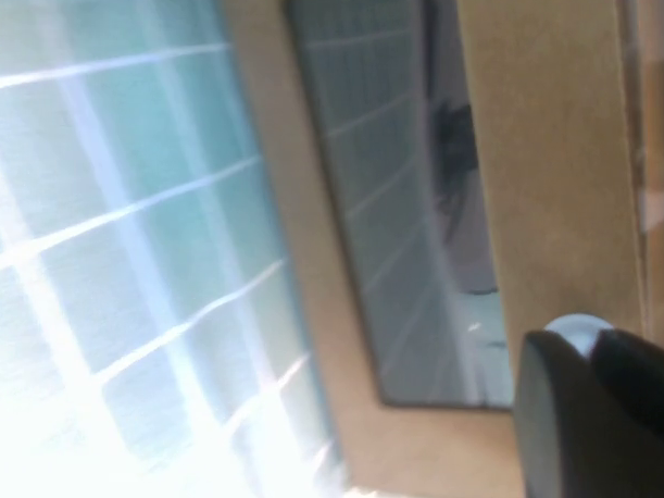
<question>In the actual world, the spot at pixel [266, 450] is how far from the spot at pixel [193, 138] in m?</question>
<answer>~0.140 metres</answer>
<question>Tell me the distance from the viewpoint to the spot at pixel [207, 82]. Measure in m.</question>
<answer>Its depth is about 0.279 metres.</answer>
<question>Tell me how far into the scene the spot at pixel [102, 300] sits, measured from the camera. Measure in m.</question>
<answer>The depth is 0.227 metres.</answer>
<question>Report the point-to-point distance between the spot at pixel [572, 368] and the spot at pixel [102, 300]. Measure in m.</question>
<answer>Around 0.173 metres, point to point.</answer>
